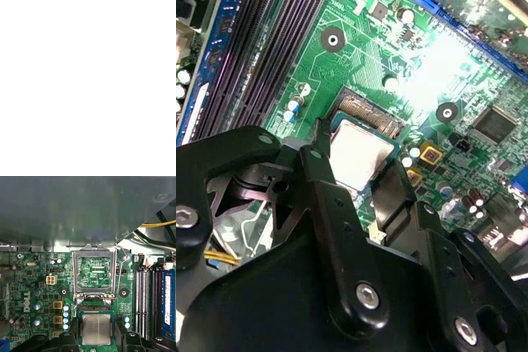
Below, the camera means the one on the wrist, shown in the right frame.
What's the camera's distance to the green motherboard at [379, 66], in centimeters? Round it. 15 cm
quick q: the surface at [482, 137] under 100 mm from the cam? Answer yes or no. no
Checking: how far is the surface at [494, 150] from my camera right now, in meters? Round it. 0.18 m
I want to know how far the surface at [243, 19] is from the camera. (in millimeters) 132 mm
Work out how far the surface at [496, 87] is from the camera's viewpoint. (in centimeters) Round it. 16 cm
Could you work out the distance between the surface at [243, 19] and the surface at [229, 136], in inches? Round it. 3 in
